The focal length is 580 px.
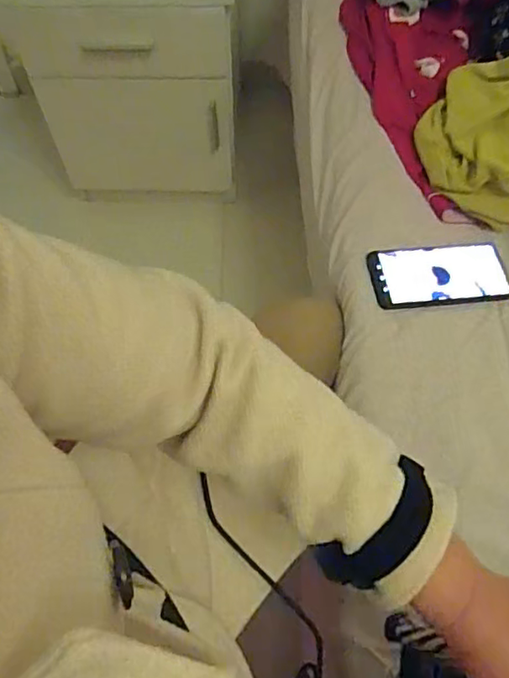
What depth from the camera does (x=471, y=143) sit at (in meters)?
0.718

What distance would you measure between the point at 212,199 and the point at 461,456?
86.4 centimetres

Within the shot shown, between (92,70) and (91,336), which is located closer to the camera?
(91,336)

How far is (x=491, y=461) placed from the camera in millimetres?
622

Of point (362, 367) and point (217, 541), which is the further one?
point (362, 367)

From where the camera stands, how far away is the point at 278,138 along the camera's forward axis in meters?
1.232

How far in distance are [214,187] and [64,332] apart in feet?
3.519

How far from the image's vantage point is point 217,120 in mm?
1072

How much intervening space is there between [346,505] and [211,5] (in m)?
0.755

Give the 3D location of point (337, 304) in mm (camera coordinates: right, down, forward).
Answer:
(97, -43, 693)

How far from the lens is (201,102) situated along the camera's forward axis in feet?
3.357

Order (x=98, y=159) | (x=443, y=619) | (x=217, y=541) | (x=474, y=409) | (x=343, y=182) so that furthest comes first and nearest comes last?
1. (x=98, y=159)
2. (x=343, y=182)
3. (x=474, y=409)
4. (x=217, y=541)
5. (x=443, y=619)

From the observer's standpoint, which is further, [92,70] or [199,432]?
[92,70]

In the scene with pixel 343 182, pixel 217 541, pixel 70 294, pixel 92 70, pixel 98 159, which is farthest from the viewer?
pixel 98 159

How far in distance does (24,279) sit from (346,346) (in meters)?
0.470

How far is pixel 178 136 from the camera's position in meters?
1.124

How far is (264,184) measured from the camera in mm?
1289

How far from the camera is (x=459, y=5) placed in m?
0.803

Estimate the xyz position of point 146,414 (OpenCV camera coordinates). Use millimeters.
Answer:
(-56, 38, 303)

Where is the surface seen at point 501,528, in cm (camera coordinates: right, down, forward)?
(23.5, 17.7, 59.2)

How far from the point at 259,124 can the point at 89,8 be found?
48.3 centimetres

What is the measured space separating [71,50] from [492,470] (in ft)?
2.892

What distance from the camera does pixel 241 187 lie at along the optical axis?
1.302 metres
